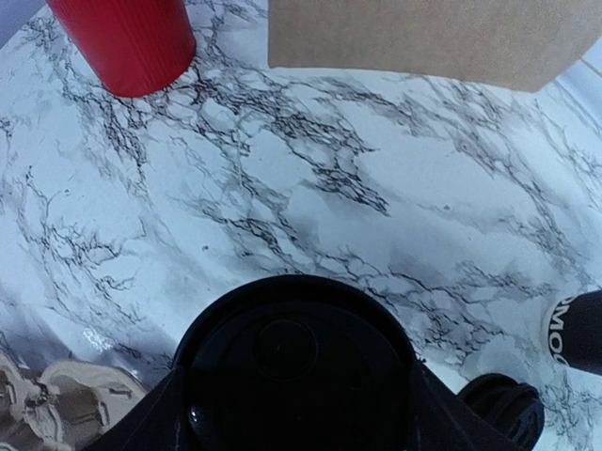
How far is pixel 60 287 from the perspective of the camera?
223mm

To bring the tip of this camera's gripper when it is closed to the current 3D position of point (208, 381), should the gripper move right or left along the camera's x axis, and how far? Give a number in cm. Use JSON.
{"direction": "left", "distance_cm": 2.6}

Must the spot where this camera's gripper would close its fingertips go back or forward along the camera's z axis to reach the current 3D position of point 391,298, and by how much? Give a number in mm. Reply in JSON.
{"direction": "forward", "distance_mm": 142}

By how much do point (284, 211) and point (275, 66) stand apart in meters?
0.140

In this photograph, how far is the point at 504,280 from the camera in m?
0.244

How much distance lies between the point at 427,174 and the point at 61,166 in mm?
333

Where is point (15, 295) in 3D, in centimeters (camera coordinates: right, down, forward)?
(-25.4, 6.7, 21.7)

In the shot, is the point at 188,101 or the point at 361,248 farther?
the point at 188,101

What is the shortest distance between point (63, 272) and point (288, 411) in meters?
0.240

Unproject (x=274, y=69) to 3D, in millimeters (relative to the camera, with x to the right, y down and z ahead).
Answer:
(-18, -144, 280)

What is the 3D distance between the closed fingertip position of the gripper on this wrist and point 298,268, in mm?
146

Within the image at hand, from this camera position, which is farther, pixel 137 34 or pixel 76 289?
pixel 76 289

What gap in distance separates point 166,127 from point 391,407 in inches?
10.45

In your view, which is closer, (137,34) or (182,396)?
(182,396)

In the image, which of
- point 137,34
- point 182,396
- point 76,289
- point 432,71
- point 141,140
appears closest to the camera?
point 182,396

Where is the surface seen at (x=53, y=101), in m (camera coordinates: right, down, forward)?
(-0.257, -0.131, 0.265)

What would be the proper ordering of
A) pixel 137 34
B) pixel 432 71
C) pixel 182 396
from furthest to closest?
pixel 432 71 > pixel 137 34 > pixel 182 396

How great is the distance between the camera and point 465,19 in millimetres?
206

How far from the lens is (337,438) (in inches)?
3.15

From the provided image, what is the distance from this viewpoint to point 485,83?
292 mm

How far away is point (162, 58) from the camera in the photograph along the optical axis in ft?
0.789

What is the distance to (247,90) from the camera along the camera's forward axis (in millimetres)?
273

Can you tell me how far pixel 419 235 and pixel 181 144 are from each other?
0.693 feet

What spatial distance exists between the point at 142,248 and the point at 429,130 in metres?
0.268

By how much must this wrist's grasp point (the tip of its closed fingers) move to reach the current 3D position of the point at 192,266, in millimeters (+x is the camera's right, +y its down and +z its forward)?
(-77, -19, 141)

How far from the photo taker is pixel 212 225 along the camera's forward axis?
0.242 meters

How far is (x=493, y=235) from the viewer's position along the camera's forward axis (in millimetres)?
253
